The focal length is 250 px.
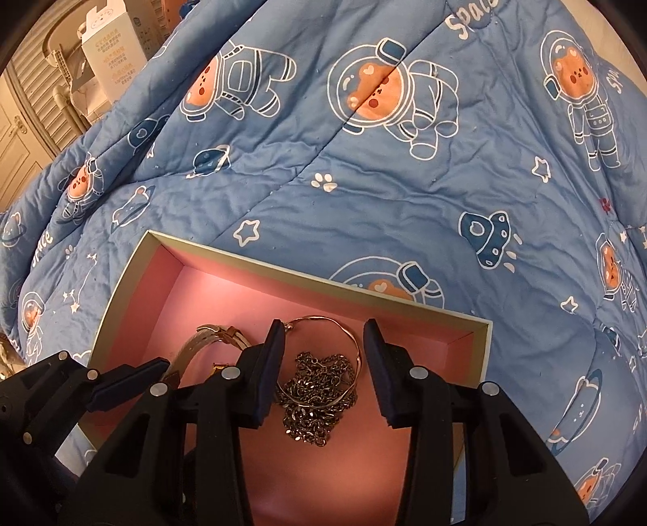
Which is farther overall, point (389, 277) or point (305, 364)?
point (389, 277)

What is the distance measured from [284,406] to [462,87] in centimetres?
25.0

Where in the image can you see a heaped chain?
[316,393]

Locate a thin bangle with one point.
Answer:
[343, 327]

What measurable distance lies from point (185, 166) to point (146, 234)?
0.123 metres

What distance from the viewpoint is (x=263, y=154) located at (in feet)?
0.664

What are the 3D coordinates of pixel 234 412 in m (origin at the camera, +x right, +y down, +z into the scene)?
(-0.027, 0.047, 0.063)

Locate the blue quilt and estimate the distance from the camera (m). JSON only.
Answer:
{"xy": [364, 182], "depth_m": 0.183}

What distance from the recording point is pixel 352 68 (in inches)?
5.57

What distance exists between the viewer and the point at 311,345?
0.138m

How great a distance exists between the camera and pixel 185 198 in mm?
202

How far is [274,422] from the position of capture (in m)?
0.119

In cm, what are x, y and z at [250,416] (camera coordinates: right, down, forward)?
(-2.2, 4.7, 6.3)

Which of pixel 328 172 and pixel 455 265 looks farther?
pixel 328 172

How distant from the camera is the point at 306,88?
15.9 centimetres

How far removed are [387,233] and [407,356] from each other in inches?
3.84

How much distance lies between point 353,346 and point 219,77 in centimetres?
22.0

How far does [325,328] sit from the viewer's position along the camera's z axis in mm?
142

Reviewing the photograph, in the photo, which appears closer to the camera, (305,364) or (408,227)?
(305,364)

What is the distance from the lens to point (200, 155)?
0.684 feet
